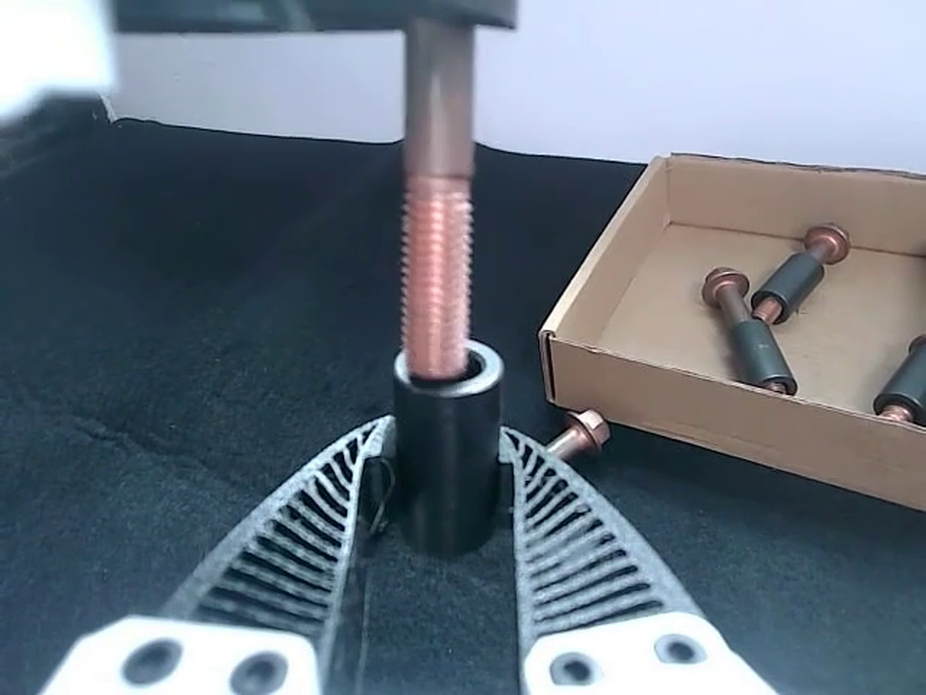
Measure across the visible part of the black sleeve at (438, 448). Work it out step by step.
True span ≈ 1.9 cm
Edge pixels: (397, 446), (498, 451)
Span in the image = √((498 − 397)² + (451 − 446)²) = 101 px
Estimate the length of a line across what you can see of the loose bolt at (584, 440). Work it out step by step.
True span ≈ 1.4 cm
Edge pixels: (567, 428), (598, 450)
Span in the image = √((598 − 567)² + (450 − 428)²) = 38 px
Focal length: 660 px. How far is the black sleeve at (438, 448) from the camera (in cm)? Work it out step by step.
Depth = focal length × true span ÷ span in the image = 660 × 1.9 ÷ 101 = 12.4 cm
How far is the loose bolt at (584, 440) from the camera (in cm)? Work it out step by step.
Depth = focal length × true span ÷ span in the image = 660 × 1.4 ÷ 38 = 24.3 cm
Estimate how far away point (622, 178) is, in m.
0.411
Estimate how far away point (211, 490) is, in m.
0.275
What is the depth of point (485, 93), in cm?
44.8
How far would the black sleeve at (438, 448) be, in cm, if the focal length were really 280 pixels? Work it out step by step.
Depth = focal length × true span ÷ span in the image = 280 × 1.9 ÷ 101 = 5.3 cm
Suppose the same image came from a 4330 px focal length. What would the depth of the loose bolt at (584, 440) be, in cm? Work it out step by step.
Depth = focal length × true span ÷ span in the image = 4330 × 1.4 ÷ 38 = 159.5 cm
